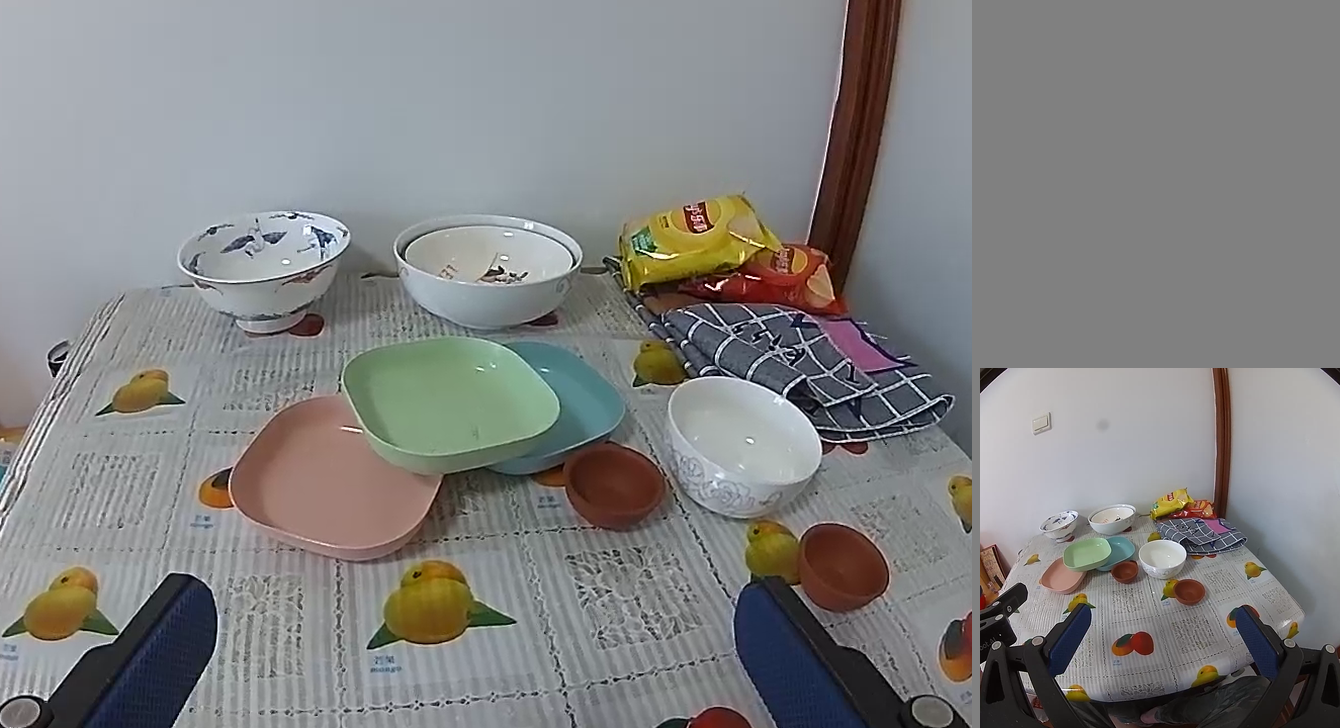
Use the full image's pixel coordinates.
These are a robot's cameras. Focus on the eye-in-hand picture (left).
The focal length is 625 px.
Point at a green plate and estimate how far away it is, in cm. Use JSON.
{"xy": [454, 403], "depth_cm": 46.7}
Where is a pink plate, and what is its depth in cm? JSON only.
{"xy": [327, 494], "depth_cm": 42.5}
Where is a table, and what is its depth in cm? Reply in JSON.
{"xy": [286, 721], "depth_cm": 29.1}
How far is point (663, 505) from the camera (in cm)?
44.1
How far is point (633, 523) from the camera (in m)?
0.405
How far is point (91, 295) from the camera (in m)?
0.677
